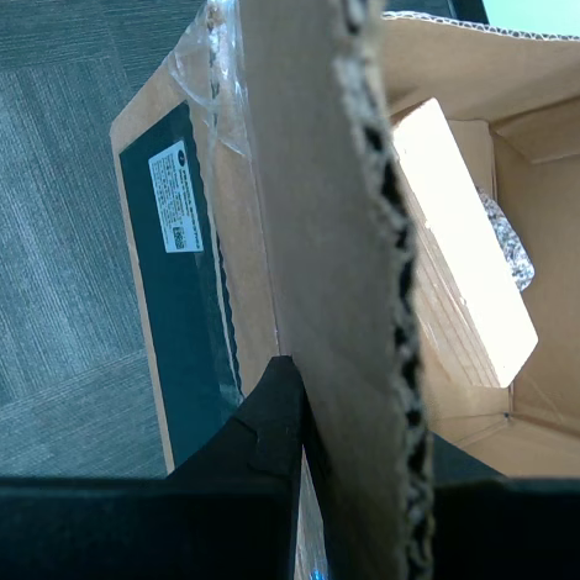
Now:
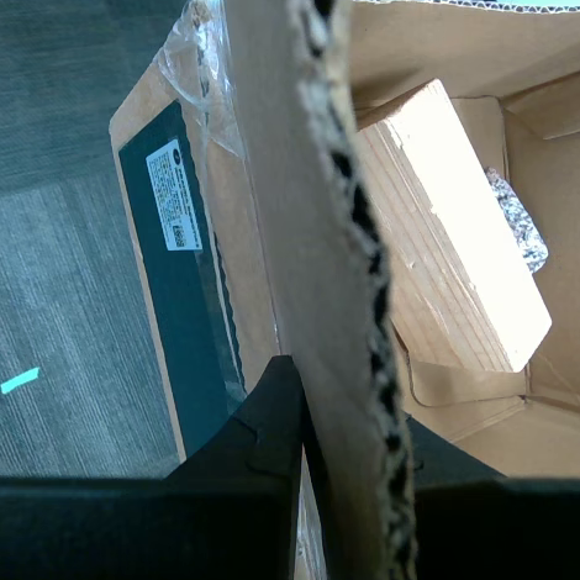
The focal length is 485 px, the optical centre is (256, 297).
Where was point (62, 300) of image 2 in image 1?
[19, 187]
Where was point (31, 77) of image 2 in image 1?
out of view
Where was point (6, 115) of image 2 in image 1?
out of view
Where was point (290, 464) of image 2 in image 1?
on the gripper
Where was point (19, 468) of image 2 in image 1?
out of view
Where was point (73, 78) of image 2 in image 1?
out of view
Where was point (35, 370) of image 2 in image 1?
out of view
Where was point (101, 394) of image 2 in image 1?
[61, 284]
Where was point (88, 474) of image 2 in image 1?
[47, 365]
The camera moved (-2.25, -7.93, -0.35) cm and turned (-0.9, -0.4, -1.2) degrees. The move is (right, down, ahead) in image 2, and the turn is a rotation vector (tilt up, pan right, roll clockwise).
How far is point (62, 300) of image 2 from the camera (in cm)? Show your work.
In image 1: (19, 187)
Lens distortion: small
Without the rotation = (19, 187) rotated by (0.9, 0.4, 1.2) degrees = (25, 174)
Shift in y = 174 - 300 = -126 px
Pixels from centre = 174 - 297 = -123 px
Depth = (focal length × move down - pixels from centre × move ahead) / shift = (485 × (-7.93) - (-123) × (-0.35)) / (-126) = (-3846.05 - 43.05) / (-126) = -3889.1 / (-126) = 30.9 cm
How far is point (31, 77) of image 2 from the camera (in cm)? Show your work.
In image 1: out of view, so can't triangulate
Depth by eye ≈ 30.0 cm
